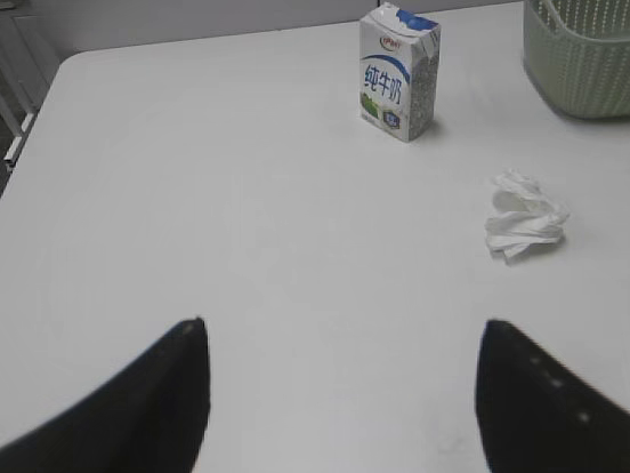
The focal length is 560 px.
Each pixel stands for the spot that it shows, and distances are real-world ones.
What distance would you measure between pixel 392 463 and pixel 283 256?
0.563ft

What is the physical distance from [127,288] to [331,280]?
154mm

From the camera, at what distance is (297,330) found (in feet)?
1.280

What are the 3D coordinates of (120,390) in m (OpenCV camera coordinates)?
(-0.030, 0.024, 0.090)

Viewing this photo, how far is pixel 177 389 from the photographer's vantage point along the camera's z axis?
0.333 ft

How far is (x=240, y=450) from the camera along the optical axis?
0.340m

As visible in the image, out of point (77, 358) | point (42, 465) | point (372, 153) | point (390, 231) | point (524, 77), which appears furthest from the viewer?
point (524, 77)

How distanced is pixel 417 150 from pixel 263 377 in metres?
0.250

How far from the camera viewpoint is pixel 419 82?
1.535ft

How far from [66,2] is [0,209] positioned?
269 millimetres

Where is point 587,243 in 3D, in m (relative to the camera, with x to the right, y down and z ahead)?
(0.201, 0.005, 0.413)

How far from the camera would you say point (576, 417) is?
81 millimetres

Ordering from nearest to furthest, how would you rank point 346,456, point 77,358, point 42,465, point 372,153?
point 42,465, point 346,456, point 77,358, point 372,153

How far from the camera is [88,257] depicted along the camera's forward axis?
0.456m

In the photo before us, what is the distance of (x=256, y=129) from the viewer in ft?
1.796

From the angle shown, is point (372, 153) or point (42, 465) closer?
point (42, 465)

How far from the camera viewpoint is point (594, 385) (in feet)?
1.125

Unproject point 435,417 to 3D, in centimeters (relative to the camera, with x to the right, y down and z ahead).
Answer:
(7.2, 10.8, 34.0)

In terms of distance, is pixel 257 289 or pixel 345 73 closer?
pixel 257 289

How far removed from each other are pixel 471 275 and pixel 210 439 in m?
0.207

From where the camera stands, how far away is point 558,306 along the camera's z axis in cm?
38.1

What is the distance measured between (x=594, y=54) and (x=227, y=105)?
1.125 ft

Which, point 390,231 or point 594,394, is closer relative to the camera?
point 594,394
